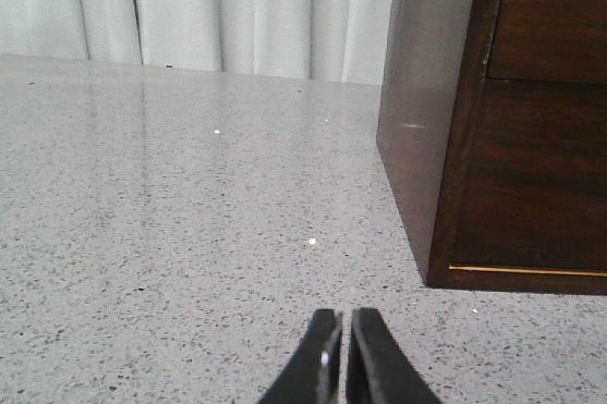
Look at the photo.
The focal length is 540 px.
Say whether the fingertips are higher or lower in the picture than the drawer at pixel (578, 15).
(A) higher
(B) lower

B

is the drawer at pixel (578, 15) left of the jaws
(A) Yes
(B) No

B

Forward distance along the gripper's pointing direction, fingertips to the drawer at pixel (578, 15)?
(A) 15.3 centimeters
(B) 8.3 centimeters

A

